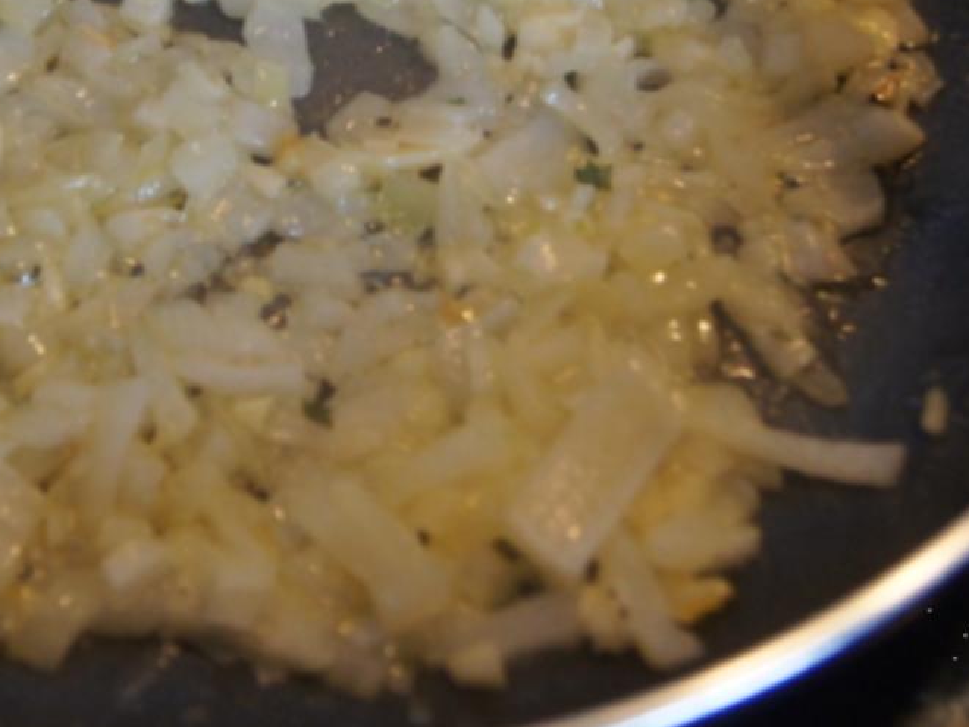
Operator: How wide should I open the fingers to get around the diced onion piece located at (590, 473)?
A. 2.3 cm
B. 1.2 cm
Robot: B
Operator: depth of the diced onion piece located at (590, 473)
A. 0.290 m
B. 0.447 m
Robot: A
